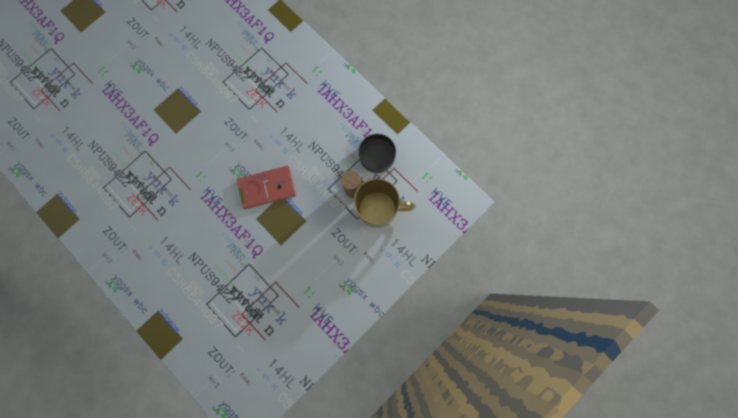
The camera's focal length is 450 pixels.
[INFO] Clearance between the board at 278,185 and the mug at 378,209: 13.3 cm
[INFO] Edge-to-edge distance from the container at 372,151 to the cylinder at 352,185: 3.1 cm
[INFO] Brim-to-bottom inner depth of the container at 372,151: 2.8 cm
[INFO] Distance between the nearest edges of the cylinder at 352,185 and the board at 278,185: 10.1 cm
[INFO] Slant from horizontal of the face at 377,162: 0 degrees
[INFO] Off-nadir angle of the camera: 10 degrees
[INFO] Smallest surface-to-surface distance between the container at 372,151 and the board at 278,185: 14.7 cm
